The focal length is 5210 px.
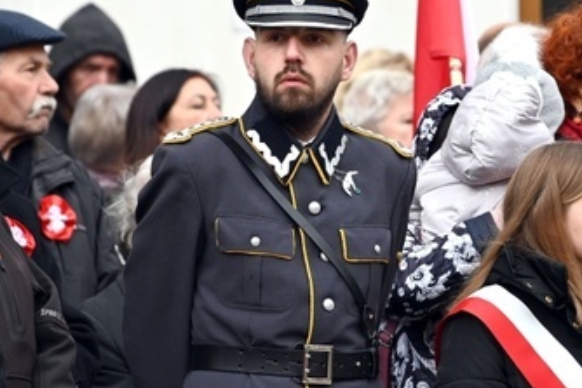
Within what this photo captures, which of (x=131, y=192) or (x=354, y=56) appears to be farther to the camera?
(x=131, y=192)

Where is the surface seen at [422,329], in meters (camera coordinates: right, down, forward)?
(0.34, 0.35, 13.49)

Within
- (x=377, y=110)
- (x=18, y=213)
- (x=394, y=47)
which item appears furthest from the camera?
(x=394, y=47)

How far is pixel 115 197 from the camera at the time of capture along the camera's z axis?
1582 centimetres

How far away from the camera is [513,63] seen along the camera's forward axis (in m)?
13.7

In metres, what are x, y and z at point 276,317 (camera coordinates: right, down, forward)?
(-0.03, 0.29, 12.15)

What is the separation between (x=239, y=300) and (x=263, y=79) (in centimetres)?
59

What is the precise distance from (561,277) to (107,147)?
195 inches

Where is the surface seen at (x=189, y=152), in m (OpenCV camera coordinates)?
(-0.24, -0.10, 12.32)

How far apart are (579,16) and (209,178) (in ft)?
7.94

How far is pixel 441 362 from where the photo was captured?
12.6 meters

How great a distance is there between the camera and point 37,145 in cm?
1580

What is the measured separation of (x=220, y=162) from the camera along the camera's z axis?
12339 millimetres

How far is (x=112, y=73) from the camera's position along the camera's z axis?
1902 centimetres

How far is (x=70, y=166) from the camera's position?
15.8 meters

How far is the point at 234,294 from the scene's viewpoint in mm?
12199

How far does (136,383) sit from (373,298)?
60 centimetres

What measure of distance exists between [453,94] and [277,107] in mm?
1760

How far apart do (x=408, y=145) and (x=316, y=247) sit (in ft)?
15.5

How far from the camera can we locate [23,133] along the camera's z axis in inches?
614

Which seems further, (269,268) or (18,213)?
(18,213)

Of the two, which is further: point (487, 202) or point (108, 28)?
point (108, 28)

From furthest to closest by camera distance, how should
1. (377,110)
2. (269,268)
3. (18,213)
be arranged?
(377,110) → (18,213) → (269,268)
